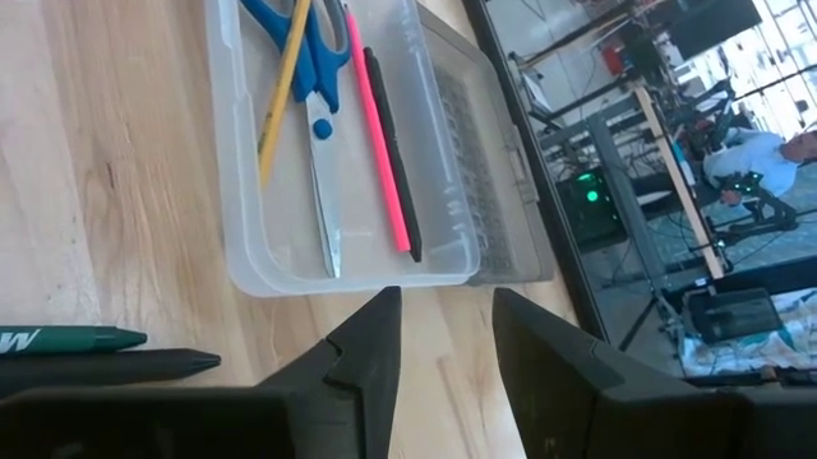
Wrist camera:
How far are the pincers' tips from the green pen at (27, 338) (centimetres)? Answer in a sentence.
The green pen at (27, 338) lies roughly 11.2 centimetres from the fingertips.
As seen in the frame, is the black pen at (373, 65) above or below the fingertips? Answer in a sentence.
In the frame, the black pen at (373, 65) is above the fingertips.
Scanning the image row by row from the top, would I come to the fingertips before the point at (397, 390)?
Yes.
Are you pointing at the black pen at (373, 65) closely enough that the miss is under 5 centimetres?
no
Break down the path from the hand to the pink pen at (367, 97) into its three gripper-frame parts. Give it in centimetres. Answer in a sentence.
The TCP reaches the pink pen at (367, 97) after a tool-frame translation of 3.8 centimetres left, 4.4 centimetres up and 17.0 centimetres forward.
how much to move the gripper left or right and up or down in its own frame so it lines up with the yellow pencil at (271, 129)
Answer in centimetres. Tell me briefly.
It's 7.3 centimetres left and 3.4 centimetres up.
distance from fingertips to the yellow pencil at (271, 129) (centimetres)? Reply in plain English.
Straight-line range from the fingertips to the yellow pencil at (271, 129): 12.4 centimetres.
